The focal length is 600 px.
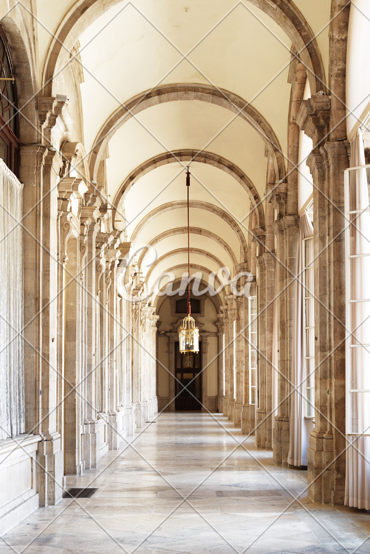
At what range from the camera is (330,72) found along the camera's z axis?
7465 mm

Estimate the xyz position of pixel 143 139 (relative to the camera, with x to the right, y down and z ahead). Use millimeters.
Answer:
(-930, -3100, 13531)

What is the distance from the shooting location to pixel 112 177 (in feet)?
45.3

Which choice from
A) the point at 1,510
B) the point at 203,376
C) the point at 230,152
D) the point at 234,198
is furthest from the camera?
the point at 203,376

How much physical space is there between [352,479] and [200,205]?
13208 millimetres

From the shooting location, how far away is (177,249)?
25.5m

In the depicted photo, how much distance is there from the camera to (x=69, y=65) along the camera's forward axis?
912 cm

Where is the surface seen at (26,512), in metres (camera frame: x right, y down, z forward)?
(-1.71, 2.55, 6.51)

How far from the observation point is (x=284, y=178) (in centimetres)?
1088

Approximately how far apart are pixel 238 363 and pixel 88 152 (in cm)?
1110

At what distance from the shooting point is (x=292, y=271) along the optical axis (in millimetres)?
10500

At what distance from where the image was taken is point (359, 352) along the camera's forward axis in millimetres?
6363

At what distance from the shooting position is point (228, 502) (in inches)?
289

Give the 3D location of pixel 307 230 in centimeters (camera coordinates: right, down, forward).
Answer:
(193, -74, 952)

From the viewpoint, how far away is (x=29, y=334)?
23.5ft

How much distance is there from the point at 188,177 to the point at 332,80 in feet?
26.2

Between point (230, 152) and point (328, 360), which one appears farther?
point (230, 152)

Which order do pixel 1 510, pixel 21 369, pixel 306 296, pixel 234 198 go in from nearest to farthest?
pixel 1 510, pixel 21 369, pixel 306 296, pixel 234 198

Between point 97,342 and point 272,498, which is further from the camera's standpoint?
point 97,342

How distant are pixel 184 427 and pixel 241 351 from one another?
382 centimetres

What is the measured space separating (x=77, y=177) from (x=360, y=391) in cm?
604

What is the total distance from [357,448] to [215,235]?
15977mm

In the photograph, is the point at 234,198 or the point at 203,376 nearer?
the point at 234,198
